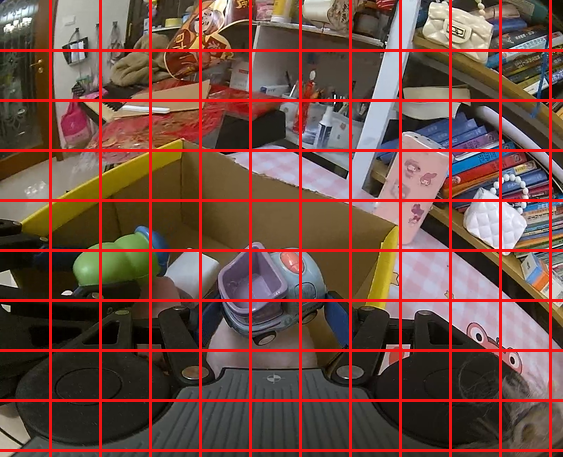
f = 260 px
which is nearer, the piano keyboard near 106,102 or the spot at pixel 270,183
the spot at pixel 270,183
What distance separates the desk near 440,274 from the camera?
approx. 34.6 centimeters
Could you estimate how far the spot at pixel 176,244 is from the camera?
approx. 30.0 centimeters
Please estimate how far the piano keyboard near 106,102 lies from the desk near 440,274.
approx. 106.0 centimeters
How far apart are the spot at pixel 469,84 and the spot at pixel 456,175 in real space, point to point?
approx. 19.7 centimeters
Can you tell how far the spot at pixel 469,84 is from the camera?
approx. 34.8 centimeters
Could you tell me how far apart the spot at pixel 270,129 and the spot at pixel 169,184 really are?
approx. 38.5 centimeters
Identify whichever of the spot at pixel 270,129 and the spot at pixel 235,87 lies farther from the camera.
the spot at pixel 235,87
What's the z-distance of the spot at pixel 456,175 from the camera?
approx. 42.3 centimeters
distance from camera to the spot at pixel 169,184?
approx. 27.2 centimeters
